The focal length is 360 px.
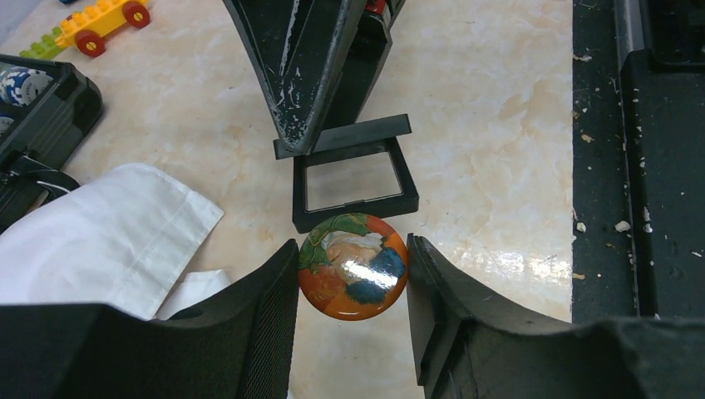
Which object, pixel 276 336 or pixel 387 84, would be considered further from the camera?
pixel 387 84

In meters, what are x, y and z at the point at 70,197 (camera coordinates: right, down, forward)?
(-0.200, -0.002, 0.247)

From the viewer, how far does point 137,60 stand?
0.41 metres

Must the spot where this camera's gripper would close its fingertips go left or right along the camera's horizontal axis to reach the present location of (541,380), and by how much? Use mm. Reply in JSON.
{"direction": "right", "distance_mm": 25}

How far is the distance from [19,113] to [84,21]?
167 mm

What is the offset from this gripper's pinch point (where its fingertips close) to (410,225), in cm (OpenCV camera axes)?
(3.6, -0.1, 10.2)

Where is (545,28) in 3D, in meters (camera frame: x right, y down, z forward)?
(0.162, -0.148, 0.308)

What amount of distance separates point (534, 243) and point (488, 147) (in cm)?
7.9

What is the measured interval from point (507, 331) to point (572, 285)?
0.21 m

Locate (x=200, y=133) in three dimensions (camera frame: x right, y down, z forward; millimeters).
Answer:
(-147, -62, 334)

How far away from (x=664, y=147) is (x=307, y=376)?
277mm

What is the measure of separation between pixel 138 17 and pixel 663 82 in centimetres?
54.0

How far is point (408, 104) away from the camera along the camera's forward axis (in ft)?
0.99

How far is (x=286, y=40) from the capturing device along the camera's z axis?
16.2cm

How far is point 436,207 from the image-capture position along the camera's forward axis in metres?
0.25

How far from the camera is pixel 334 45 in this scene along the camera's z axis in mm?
156

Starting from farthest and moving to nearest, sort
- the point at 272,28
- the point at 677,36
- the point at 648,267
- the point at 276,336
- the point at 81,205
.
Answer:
the point at 677,36 → the point at 81,205 → the point at 648,267 → the point at 272,28 → the point at 276,336

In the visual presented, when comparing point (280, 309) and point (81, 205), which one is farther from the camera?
point (81, 205)

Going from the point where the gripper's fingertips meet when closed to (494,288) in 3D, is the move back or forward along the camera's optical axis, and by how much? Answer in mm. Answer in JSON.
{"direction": "forward", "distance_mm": 72}

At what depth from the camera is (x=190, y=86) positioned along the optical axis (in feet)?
1.21

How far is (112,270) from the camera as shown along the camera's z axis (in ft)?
0.71

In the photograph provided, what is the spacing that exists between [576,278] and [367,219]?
0.17 m

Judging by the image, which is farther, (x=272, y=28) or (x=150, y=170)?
(x=150, y=170)

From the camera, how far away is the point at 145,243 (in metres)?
0.24

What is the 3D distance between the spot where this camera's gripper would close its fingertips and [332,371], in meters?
0.11

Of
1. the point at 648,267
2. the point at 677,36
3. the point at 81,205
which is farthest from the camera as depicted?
the point at 677,36

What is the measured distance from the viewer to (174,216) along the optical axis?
0.26 m
